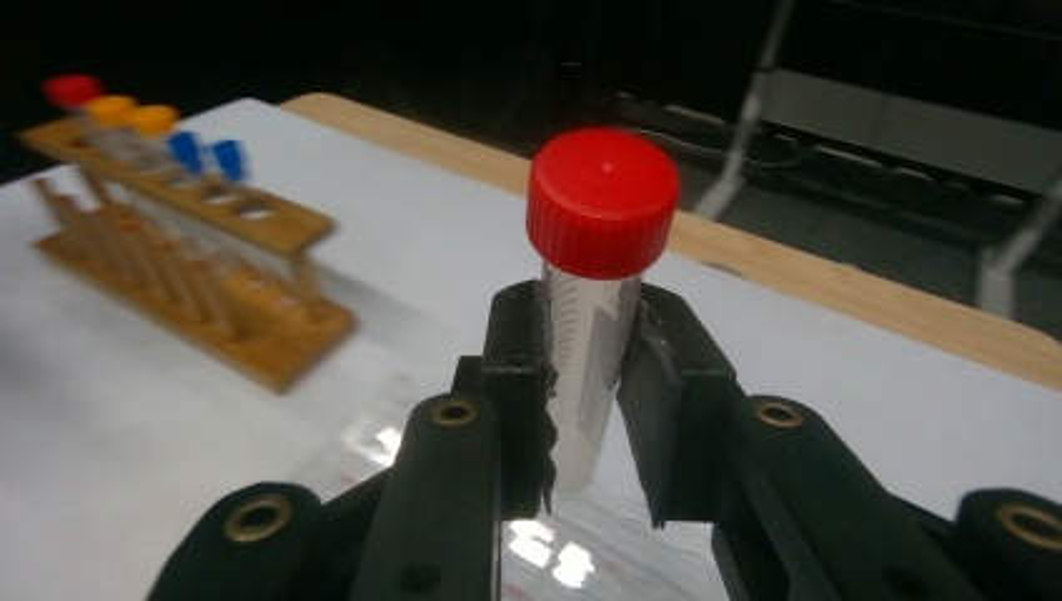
- the red cap located at (602, 196) est. width (cm): 1.6
